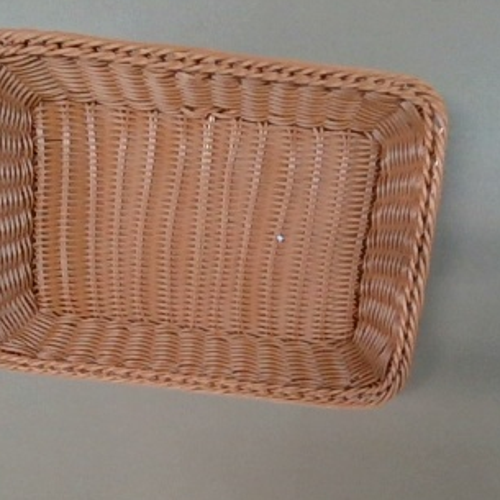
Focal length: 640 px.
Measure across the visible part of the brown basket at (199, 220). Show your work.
Physical size ≈ 24.4 cm
Edge pixels: (171, 385), (209, 52)
Size in pixels = √((209 − 171)² + (385 − 52)²) = 335 px
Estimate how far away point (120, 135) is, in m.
0.501
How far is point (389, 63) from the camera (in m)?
0.491
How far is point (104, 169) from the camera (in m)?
0.508
